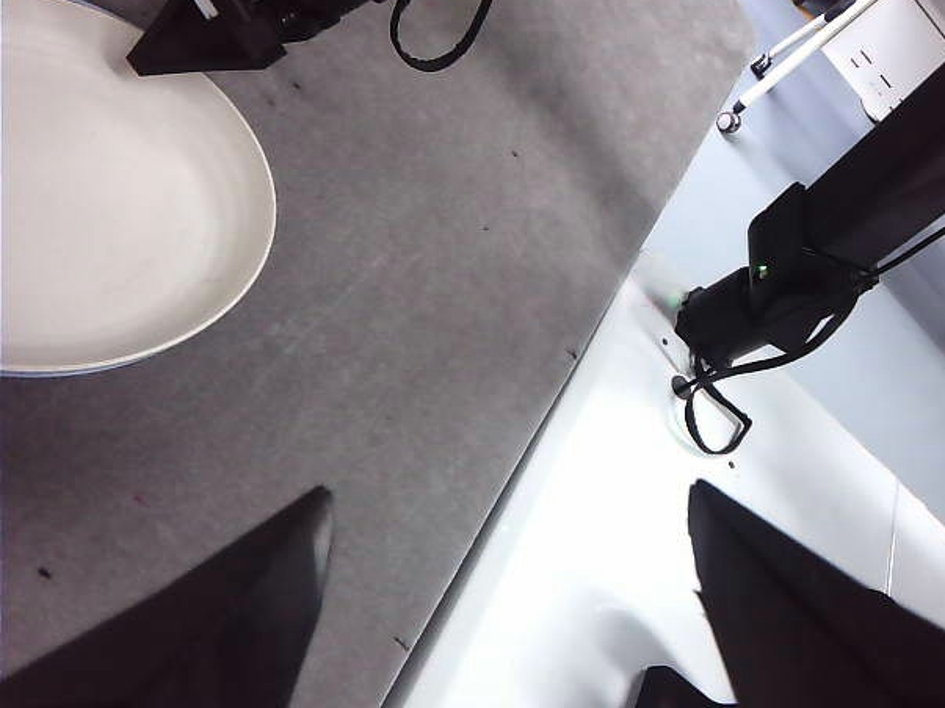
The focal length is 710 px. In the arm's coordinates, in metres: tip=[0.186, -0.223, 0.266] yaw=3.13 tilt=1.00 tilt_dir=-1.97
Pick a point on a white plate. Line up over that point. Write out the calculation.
White plate: pixel (137, 205)
Where the gripper would land: (230, 658)
Offset right in the image ≈ -0.086 m
Offset up in the image ≈ 0.194 m
Image right, in the arm's axes = (cos(yaw), sin(yaw)) = (cos(3.13), sin(3.13)) = (-1.000, 0.012)
Image up, in the arm's axes = (-sin(yaw), cos(yaw)) = (-0.012, -1.000)
Move = offset right · image right + offset up · image up = -0.086 · (-1.000, 0.012) + 0.194 · (-0.012, -1.000) = (0.084, -0.195) m
New position = tip + move = (0.186, -0.223) + (0.084, -0.195) = (0.270, -0.418) m
Distance to move = √(0.084² + (-0.195)²) = 0.212 m
Lined up before moving (within 0.02 m)? 0.212 ≥ 0.02, so no
